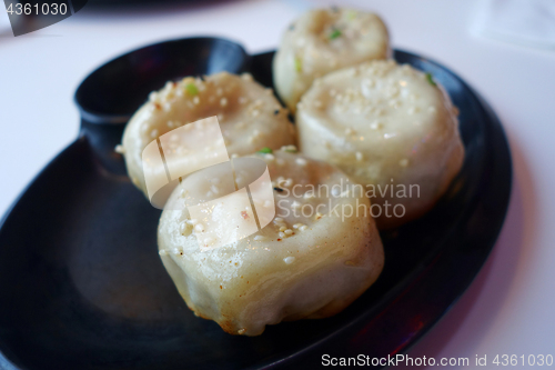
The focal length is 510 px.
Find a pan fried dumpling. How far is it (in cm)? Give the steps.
Position in the image: (278, 252)
Edge pixels: (173, 279), (373, 223)
Span in the image = √((373 - 173)² + (279 - 223)²) = 208 px
Physical span ≈ 5.4 cm
Distance from the camera = focal length · physical span / span in the image = 510 · 5.4 / 208 = 13.2 cm
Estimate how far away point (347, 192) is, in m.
0.144
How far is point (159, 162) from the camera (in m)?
0.165
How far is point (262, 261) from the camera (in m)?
0.125
